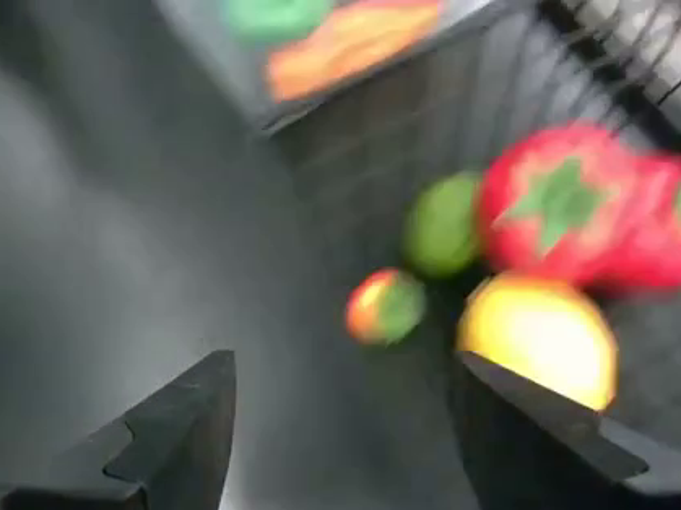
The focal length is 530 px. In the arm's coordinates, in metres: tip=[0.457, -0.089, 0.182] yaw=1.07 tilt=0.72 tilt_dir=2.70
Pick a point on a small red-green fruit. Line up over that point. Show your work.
Small red-green fruit: pixel (384, 306)
Where the gripper would land: (343, 448)
Offset right in the picture ≈ 0.022 m
Offset up in the picture ≈ 0.069 m
Picture right, in the arm's axes = (cos(yaw), sin(yaw)) = (cos(1.07), sin(1.07)) = (0.480, 0.877)
Picture up, in the arm's axes = (-sin(yaw), cos(yaw)) = (-0.877, 0.480)
Move = offset right · picture right + offset up · picture up = 0.022 · (0.480, 0.877) + 0.069 · (-0.877, 0.480) = (-0.050, 0.052) m
Target = tip + move = (0.457, -0.089) + (-0.050, 0.052) = (0.407, -0.037) m
Length of the move = √((-0.050)² + 0.052²) = 0.072 m
Lined up already (within 0.02 m)? 0.072 ≥ 0.02, so no
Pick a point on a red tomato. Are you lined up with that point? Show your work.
Red tomato: pixel (556, 197)
Where the gripper would land: (343, 448)
Offset right in the picture ≈ 0.086 m
Offset up in the picture ≈ 0.090 m
Picture right, in the arm's axes = (cos(yaw), sin(yaw)) = (cos(1.07), sin(1.07)) = (0.480, 0.877)
Picture up, in the arm's axes = (-sin(yaw), cos(yaw)) = (-0.877, 0.480)
Move = offset right · picture right + offset up · picture up = 0.086 · (0.480, 0.877) + 0.090 · (-0.877, 0.480) = (-0.038, 0.119) m
Target = tip + move = (0.457, -0.089) + (-0.038, 0.119) = (0.419, 0.030) m
Length of the move = √((-0.038)² + 0.119²) = 0.125 m
Lined up (within 0.02 m)? 0.125 ≥ 0.02, so no
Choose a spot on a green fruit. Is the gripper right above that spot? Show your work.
Green fruit: pixel (444, 226)
Where the gripper would land: (343, 448)
Offset right in the picture ≈ 0.052 m
Offset up in the picture ≈ 0.104 m
Picture right, in the arm's axes = (cos(yaw), sin(yaw)) = (cos(1.07), sin(1.07)) = (0.480, 0.877)
Picture up, in the arm's axes = (-sin(yaw), cos(yaw)) = (-0.877, 0.480)
Move = offset right · picture right + offset up · picture up = 0.052 · (0.480, 0.877) + 0.104 · (-0.877, 0.480) = (-0.066, 0.096) m
Target = tip + move = (0.457, -0.089) + (-0.066, 0.096) = (0.391, 0.007) m
Length of the move = √((-0.066)² + 0.096²) = 0.116 m
Lined up (within 0.02 m)? 0.116 ≥ 0.02, so no
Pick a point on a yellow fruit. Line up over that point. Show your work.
Yellow fruit: pixel (535, 338)
Where the gripper would land: (343, 448)
Offset right in the picture ≈ 0.087 m
Offset up in the picture ≈ 0.044 m
Picture right, in the arm's axes = (cos(yaw), sin(yaw)) = (cos(1.07), sin(1.07)) = (0.480, 0.877)
Picture up, in the arm's axes = (-sin(yaw), cos(yaw)) = (-0.877, 0.480)
Move = offset right · picture right + offset up · picture up = 0.087 · (0.480, 0.877) + 0.044 · (-0.877, 0.480) = (0.003, 0.097) m
Target = tip + move = (0.457, -0.089) + (0.003, 0.097) = (0.460, 0.008) m
Length of the move = √(0.003² + 0.097²) = 0.097 m
Lined up already (within 0.02 m)? 0.097 ≥ 0.02, so no
